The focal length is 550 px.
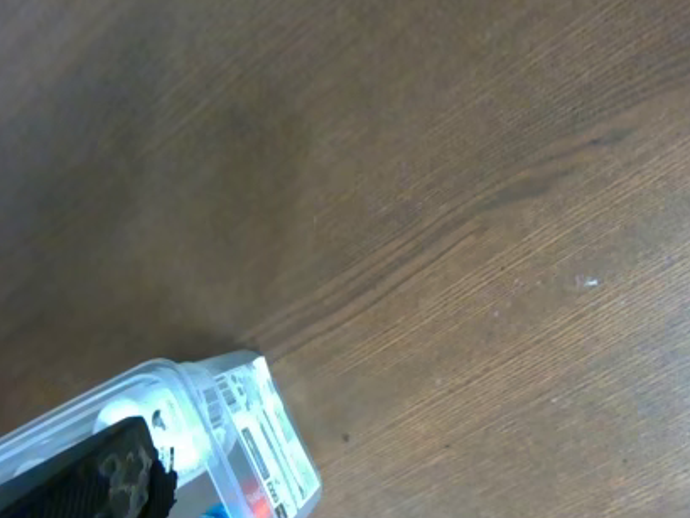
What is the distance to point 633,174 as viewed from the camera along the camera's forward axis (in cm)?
29.1

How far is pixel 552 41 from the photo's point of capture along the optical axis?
305 millimetres

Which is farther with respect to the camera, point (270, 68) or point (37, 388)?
point (37, 388)

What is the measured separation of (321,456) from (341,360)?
66 millimetres

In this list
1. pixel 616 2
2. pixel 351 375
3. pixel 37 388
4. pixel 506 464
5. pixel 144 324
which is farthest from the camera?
pixel 37 388

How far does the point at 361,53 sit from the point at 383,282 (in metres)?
0.15

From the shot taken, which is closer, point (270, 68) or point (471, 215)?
point (471, 215)

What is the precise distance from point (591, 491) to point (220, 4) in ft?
1.29

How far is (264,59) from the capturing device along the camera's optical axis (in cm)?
37.2

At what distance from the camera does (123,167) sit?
415 millimetres

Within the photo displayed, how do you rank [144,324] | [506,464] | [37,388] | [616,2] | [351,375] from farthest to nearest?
[37,388] > [144,324] > [351,375] > [506,464] > [616,2]

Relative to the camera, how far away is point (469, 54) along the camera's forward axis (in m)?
0.32

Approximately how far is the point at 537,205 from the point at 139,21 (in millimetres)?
308

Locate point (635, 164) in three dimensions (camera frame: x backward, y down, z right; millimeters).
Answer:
(-291, -54, 165)

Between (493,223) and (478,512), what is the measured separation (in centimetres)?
17.8

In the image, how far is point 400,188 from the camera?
0.34 metres

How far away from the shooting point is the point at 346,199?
354 mm

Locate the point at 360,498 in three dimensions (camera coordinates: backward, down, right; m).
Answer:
(-0.359, 0.155, 0.011)

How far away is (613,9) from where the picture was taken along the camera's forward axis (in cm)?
29.2

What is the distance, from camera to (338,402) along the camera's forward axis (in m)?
0.36

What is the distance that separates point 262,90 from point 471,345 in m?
0.22

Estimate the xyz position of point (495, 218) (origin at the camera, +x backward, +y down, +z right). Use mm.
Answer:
(-321, -24, 91)
